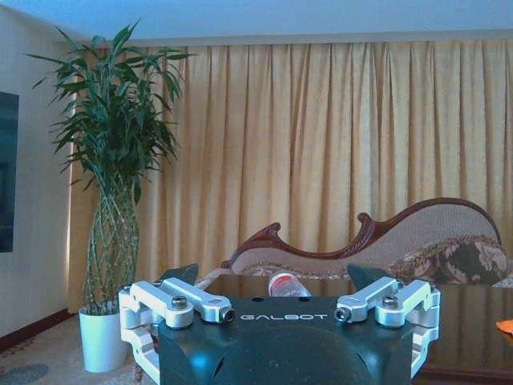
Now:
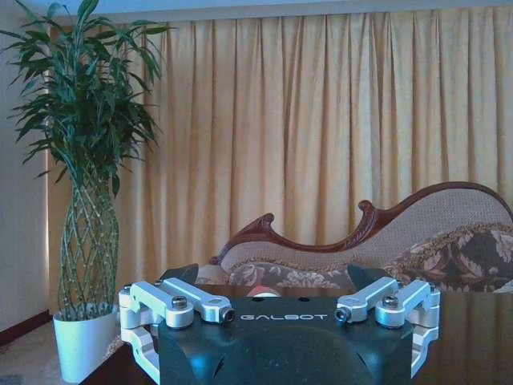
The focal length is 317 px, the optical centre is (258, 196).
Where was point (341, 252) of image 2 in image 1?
[341, 259]
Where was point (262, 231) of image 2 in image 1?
[269, 238]
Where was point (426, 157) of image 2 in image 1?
[421, 174]
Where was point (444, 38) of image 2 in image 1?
[438, 67]
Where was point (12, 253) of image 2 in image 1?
[39, 254]
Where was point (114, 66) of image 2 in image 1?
[141, 88]
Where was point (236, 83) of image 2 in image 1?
[247, 103]
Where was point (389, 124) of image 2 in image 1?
[388, 144]
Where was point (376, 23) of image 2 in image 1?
[376, 52]
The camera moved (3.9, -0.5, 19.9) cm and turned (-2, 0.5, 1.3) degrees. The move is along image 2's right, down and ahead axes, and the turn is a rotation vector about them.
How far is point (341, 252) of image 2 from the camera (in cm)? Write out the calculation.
Same point in image 1: (341, 259)
Lens distortion: small
With the camera's turn undone = (341, 259) rotated by (2, -0.5, -1.3) degrees = (339, 246)
Shift in y = 246 - 252 = -6 px, too small to triangulate
Depth ~ 177.0 cm
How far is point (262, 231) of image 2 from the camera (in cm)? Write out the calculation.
Same point in image 1: (269, 238)
Lens distortion: small
With the camera's turn undone = (269, 238) rotated by (2, -0.5, -1.3) degrees = (267, 227)
Shift in x = 267 - 262 = 5 px, too small to triangulate
Depth ~ 183.8 cm
